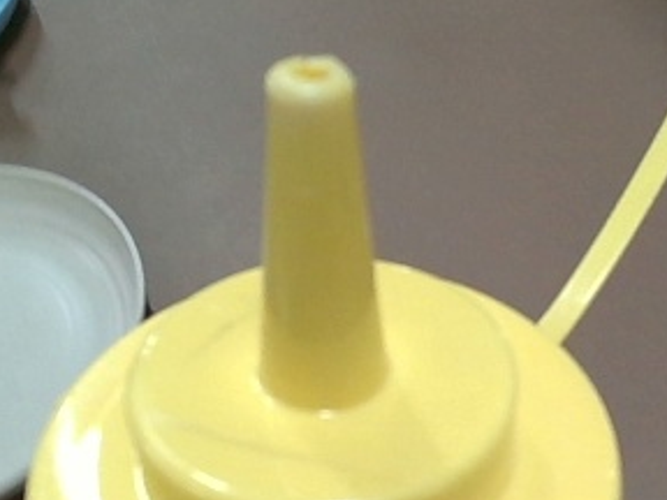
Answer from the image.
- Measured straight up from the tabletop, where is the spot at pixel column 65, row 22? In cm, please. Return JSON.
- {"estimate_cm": 0.0}
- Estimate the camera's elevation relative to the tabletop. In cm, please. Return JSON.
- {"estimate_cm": 32.0}
